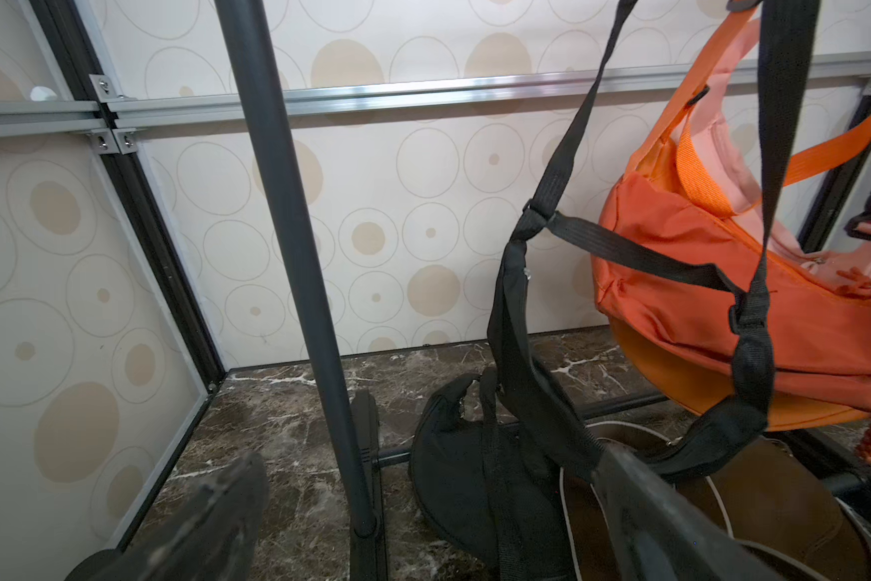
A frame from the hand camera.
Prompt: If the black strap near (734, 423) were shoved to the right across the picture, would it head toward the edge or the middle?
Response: the edge

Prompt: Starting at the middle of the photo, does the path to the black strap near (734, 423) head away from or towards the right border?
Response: towards

